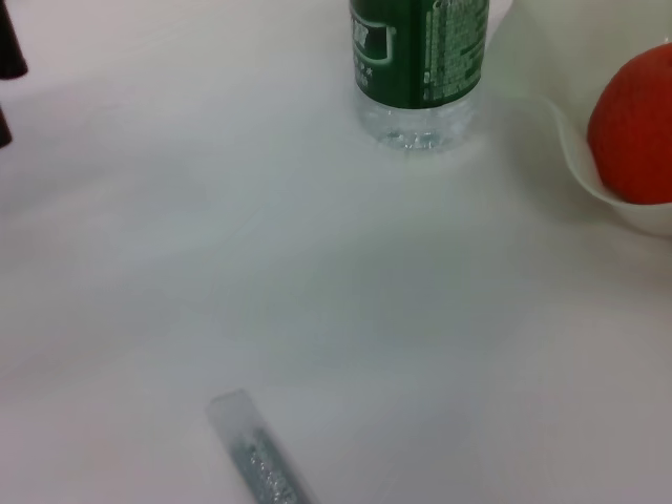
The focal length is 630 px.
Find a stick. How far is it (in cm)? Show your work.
Location: (260, 460)
Opposite edges: (236, 466), (277, 443)
Size in pixels = sqrt((277 - 236)^2 + (466 - 443)^2) = 47 px
Physical size ≈ 1.5 cm
Depth = focal length * physical size / size in pixels = 630 * 1.5 / 47 = 20.1 cm
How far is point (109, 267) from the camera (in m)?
0.271
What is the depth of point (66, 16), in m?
0.418
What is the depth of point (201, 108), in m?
0.340
